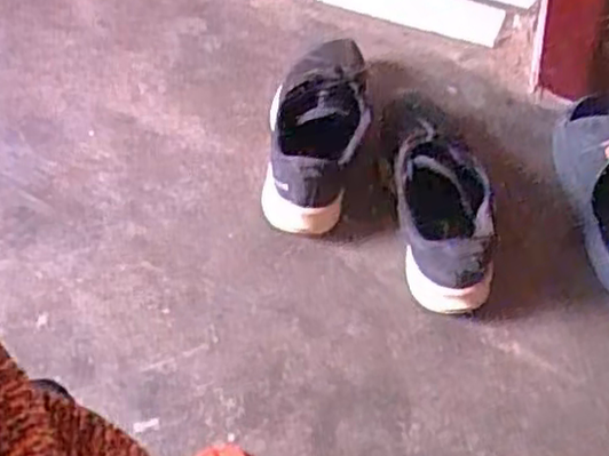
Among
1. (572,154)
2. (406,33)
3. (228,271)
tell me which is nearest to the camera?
(228,271)

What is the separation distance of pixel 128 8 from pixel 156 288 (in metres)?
0.399

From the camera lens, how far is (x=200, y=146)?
0.908 m

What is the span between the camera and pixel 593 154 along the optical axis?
0.904 meters

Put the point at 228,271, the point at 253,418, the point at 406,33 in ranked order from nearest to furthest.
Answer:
the point at 253,418
the point at 228,271
the point at 406,33

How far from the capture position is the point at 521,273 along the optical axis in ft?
2.839

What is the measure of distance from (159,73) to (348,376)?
0.434 metres

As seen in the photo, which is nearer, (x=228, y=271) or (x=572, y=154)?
(x=228, y=271)

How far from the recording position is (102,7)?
3.293 ft

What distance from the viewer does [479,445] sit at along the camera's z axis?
29.73 inches

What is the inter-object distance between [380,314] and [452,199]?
13.6cm

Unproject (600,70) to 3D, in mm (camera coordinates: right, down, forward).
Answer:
(353, -188, 981)

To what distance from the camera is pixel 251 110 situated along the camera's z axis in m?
0.936

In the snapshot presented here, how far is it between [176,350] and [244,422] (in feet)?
0.320

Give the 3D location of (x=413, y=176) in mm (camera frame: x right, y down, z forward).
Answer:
(107, -50, 797)

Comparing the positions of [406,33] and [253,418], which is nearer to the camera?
[253,418]

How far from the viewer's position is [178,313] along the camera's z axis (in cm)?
79.9

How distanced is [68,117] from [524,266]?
531mm

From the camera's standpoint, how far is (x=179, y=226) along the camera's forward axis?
2.780 feet

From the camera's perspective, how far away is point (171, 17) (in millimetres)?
1014

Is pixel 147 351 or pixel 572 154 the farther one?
pixel 572 154

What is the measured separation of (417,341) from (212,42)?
0.456 meters

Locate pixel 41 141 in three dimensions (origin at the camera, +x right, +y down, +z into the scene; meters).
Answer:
(-0.293, -0.097, 0.893)
